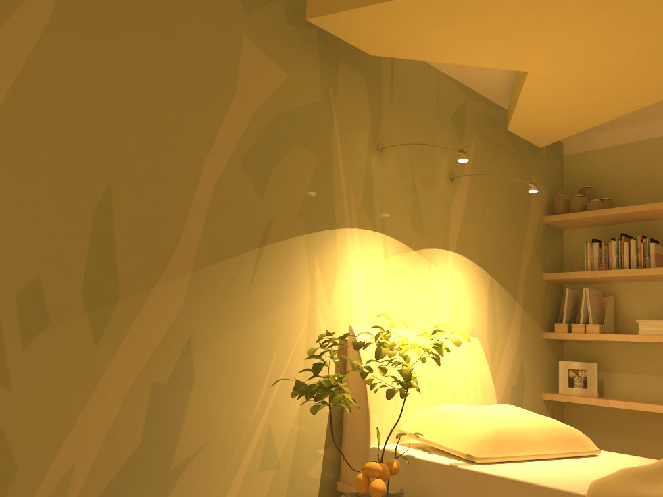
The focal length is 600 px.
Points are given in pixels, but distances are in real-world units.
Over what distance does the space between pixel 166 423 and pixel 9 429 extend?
52cm

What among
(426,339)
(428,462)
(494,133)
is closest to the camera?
(428,462)

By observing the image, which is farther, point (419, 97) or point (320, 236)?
point (419, 97)

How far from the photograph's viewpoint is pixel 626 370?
153 inches

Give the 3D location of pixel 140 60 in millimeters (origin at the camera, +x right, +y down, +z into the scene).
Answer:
(-693, -684, 2177)

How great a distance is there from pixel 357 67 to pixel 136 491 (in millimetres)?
2119

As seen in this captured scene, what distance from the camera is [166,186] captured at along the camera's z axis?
2210 millimetres

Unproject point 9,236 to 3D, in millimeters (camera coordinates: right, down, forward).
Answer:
(-984, -36, 1834)

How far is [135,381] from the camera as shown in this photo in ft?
6.80

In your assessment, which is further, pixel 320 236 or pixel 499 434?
pixel 320 236

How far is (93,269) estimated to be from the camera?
6.57 ft

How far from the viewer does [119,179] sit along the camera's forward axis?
82.3 inches

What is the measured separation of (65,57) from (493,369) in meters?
2.81

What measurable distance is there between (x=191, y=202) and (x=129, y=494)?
105 cm

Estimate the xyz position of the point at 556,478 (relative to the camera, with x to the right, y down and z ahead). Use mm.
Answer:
(780, 798, 2081)

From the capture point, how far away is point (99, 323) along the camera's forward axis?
2.00 m

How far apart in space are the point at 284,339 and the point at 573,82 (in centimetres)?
189

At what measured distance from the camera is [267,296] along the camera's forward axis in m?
2.49

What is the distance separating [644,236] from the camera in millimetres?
3784

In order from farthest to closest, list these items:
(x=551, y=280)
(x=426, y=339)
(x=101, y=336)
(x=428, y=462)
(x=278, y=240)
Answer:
(x=551, y=280), (x=426, y=339), (x=278, y=240), (x=428, y=462), (x=101, y=336)

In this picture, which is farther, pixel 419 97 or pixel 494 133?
pixel 494 133

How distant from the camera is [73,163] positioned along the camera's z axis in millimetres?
1984

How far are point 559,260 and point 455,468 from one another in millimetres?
2502
